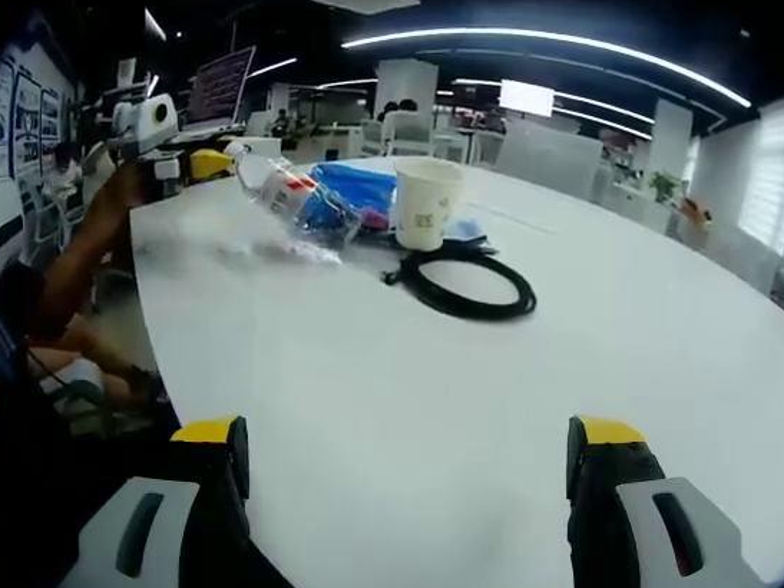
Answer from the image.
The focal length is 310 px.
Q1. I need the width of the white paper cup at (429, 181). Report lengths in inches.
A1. 2 inches

